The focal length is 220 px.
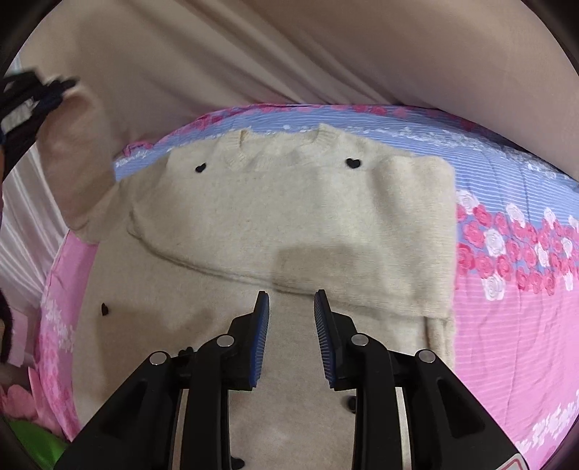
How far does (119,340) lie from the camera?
0.673 ft

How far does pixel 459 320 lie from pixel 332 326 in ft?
0.571

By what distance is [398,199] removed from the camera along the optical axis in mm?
225

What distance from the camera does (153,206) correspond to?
30.8 centimetres

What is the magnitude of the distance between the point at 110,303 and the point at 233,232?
222 millimetres

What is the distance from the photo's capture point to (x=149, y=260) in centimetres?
25.8

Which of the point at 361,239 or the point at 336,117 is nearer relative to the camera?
the point at 361,239

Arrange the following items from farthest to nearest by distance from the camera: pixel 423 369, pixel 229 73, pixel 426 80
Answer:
pixel 229 73 > pixel 426 80 > pixel 423 369

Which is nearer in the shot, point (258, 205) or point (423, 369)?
point (423, 369)

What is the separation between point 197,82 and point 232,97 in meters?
0.093

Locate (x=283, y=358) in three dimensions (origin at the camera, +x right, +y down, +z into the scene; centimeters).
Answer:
(-0.7, 10.1, 17.6)

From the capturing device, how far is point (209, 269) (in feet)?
0.770

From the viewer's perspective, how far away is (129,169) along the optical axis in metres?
0.424

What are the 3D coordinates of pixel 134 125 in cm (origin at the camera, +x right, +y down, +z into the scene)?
(-45.5, -33.6, 45.5)

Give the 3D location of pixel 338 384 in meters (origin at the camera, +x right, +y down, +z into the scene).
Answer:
(0.016, 0.049, 0.065)

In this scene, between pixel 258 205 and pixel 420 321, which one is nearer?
pixel 420 321

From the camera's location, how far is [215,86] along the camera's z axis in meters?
0.389

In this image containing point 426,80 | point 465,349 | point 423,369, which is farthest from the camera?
point 426,80

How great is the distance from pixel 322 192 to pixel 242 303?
15.1 cm

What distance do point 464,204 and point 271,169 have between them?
0.861ft

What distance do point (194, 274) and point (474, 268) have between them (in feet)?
1.041

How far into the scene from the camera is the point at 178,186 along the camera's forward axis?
1.039 feet

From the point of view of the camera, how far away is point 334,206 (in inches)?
9.52
